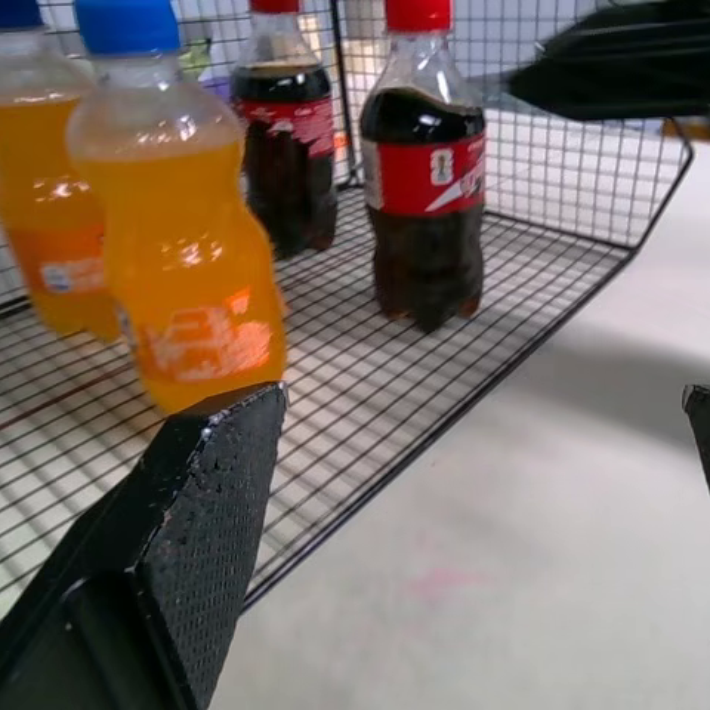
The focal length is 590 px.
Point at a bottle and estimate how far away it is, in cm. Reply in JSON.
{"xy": [154, 141], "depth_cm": 18.9}
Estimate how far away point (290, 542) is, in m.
0.205
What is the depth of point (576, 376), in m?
0.285
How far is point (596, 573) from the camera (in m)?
0.195
